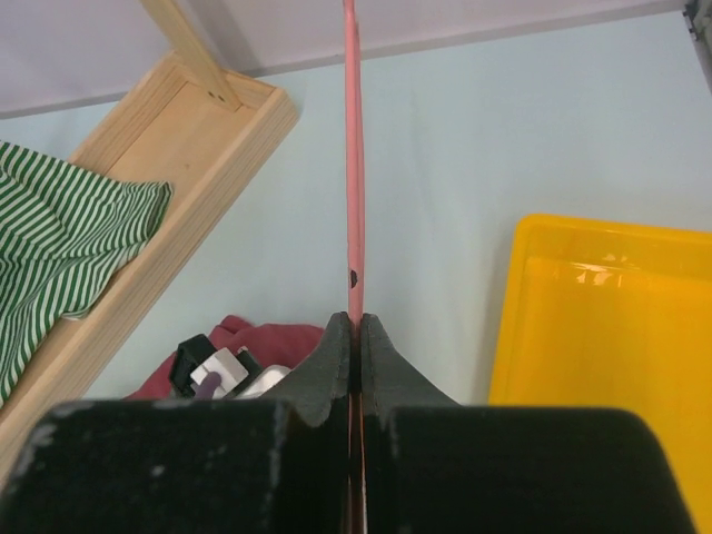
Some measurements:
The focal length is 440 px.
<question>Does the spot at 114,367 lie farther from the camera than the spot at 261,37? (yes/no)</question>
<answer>No.</answer>
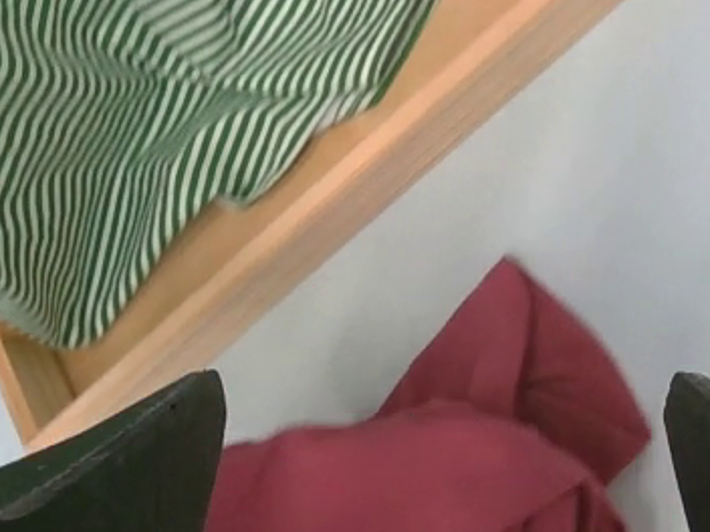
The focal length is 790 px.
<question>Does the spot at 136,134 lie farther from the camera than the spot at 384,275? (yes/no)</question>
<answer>Yes.</answer>
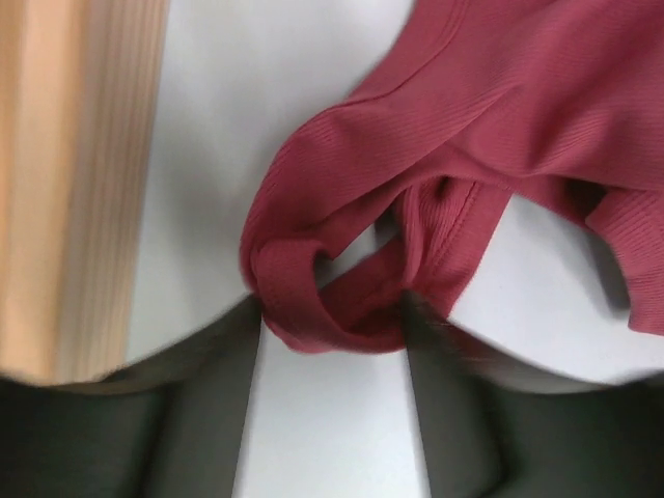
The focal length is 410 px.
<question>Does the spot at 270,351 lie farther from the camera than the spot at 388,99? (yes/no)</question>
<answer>Yes.</answer>
